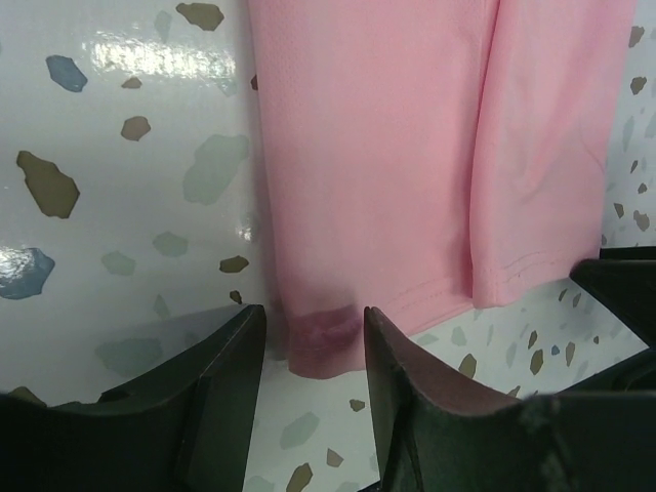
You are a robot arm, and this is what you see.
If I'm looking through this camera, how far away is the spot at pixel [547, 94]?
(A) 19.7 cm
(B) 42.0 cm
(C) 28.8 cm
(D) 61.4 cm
A
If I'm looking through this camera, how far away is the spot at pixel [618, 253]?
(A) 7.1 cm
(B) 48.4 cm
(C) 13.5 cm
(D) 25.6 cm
D
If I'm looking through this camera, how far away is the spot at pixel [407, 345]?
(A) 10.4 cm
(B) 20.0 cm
A
